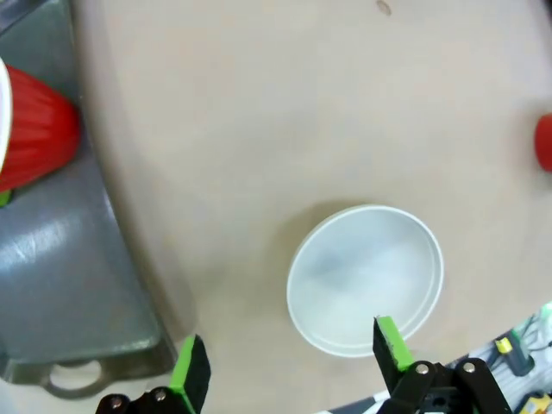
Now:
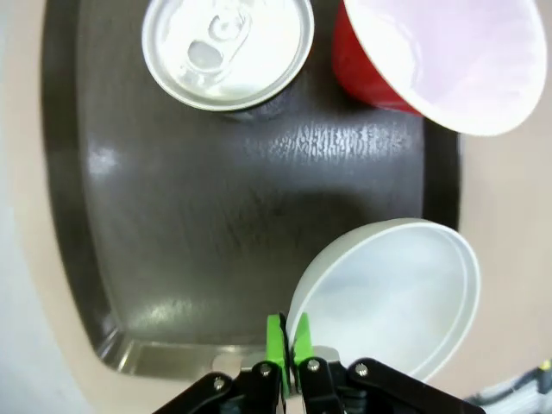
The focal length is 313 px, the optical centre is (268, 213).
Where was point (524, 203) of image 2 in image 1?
[269, 169]
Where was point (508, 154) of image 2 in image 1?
[198, 121]
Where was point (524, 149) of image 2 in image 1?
[234, 101]
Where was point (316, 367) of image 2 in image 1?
on the gripper
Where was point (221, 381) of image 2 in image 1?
on the gripper
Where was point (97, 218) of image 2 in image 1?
out of view
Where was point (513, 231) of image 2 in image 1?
[264, 211]
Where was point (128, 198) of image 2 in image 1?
out of view
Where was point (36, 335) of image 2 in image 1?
out of view
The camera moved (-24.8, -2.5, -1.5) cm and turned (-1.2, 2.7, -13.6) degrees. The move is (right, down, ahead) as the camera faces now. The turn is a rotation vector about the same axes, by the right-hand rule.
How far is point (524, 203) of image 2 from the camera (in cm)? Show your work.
In image 1: (269, 169)
Lens distortion: too large to triangulate
Depth by eye ~ 23.0 cm
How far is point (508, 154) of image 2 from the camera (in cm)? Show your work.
In image 1: (198, 121)
Lens distortion: too large to triangulate
Depth by eye ~ 21.2 cm
